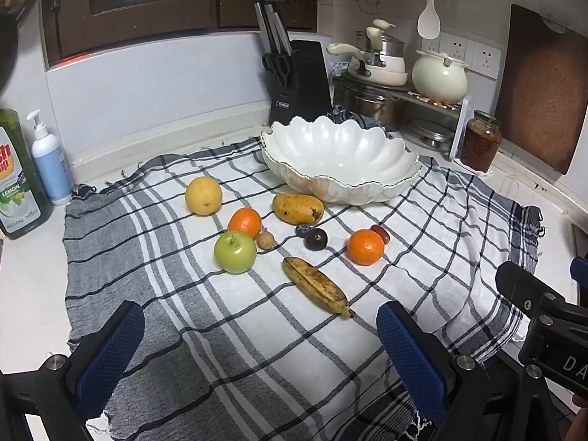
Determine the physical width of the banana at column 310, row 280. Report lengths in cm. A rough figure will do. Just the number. 3
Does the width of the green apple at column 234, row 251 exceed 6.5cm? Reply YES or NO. NO
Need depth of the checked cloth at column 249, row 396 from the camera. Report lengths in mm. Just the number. 215
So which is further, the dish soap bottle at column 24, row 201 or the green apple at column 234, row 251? dish soap bottle
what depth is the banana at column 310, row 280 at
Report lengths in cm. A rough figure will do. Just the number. 29
